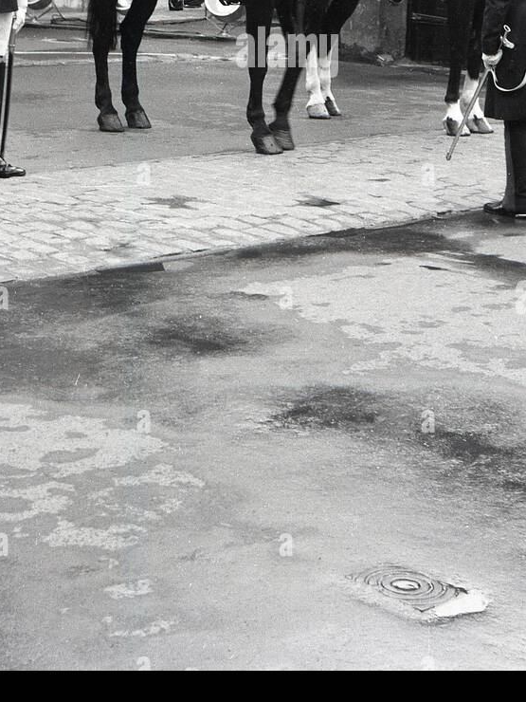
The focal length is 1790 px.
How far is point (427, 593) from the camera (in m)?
4.422
